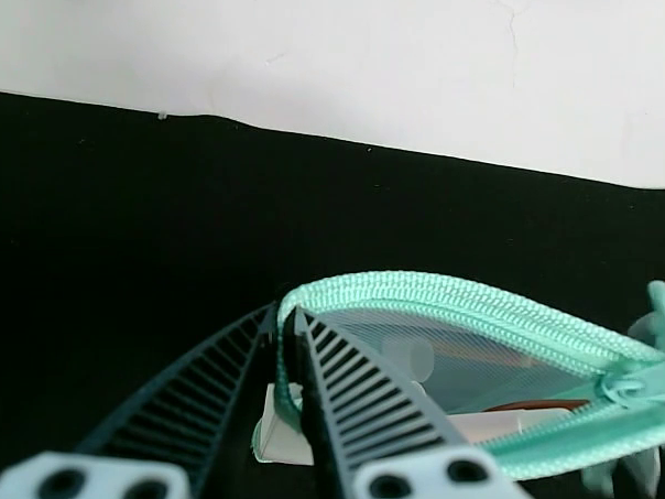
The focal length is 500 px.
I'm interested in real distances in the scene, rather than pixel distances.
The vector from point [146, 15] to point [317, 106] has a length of 9.5cm.
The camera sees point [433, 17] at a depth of 27.3cm.
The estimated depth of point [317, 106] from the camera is 26.2cm.
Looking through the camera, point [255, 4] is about 25.6cm away.
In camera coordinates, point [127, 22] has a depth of 24.5cm.
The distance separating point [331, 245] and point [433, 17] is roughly 13.7cm.
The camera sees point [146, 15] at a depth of 24.6cm.
